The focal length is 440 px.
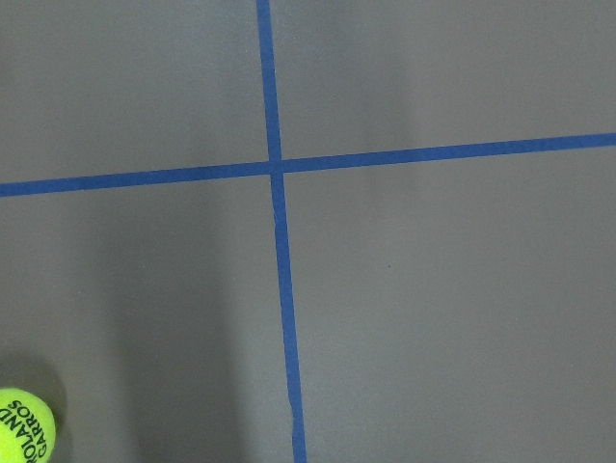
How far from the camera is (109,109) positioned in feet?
1.108

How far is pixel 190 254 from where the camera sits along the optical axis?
34.2cm

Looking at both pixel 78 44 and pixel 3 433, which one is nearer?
pixel 3 433

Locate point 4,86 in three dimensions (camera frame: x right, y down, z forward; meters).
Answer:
(-0.230, -0.110, 0.335)

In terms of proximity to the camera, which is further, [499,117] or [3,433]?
[499,117]

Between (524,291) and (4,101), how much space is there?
427 mm

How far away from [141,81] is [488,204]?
0.284 m

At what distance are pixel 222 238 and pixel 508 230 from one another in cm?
22.3

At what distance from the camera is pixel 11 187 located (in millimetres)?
336

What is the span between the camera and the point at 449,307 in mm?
348

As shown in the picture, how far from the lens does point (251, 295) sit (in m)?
0.343

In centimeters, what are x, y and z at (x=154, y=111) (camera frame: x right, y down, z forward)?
(-11.7, -9.2, 33.9)

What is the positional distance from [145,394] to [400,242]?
0.229m

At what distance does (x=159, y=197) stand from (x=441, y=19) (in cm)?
25.7

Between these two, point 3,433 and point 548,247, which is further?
point 548,247

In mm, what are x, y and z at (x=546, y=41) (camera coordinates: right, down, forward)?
(186, -148, 346)

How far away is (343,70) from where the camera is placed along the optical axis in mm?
342

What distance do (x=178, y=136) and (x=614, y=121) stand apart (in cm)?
34.1

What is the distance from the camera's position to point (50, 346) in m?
0.339

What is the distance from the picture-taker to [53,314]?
13.35 inches

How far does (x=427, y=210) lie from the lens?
346 millimetres
